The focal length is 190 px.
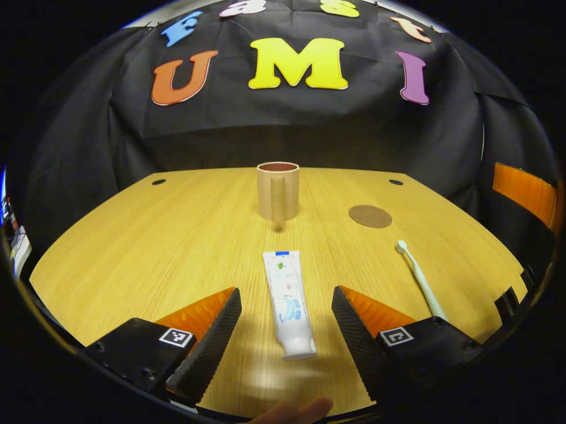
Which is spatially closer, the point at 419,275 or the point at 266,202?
the point at 419,275

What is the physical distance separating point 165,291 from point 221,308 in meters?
0.124

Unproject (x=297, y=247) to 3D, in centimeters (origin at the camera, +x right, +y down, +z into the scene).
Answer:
(2.0, 5.7, 26.3)

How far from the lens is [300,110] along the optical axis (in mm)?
532

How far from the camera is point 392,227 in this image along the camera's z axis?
12.21 inches

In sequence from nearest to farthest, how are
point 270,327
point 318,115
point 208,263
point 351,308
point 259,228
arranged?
1. point 351,308
2. point 270,327
3. point 208,263
4. point 259,228
5. point 318,115

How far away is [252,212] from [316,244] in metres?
0.147

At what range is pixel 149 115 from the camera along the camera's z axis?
1.660ft

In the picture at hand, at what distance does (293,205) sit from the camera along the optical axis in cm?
32.2

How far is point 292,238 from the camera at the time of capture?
281 mm

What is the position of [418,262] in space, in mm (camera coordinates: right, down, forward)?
(204, 86, 221)

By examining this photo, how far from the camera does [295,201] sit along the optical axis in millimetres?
320

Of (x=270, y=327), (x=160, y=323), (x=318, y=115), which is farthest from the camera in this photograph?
(x=318, y=115)

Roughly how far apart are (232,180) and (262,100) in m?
0.327

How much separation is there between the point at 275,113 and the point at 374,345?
657 millimetres

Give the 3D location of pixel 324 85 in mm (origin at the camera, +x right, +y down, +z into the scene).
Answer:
(133, -480, 479)

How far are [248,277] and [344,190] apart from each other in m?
0.359

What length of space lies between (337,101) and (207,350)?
70.1 cm

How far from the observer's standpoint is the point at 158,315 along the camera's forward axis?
0.459 feet

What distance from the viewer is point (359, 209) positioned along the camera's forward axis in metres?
0.371

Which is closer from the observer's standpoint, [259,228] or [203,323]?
[203,323]

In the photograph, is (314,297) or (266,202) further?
(266,202)

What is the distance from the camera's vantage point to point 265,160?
2.081 ft
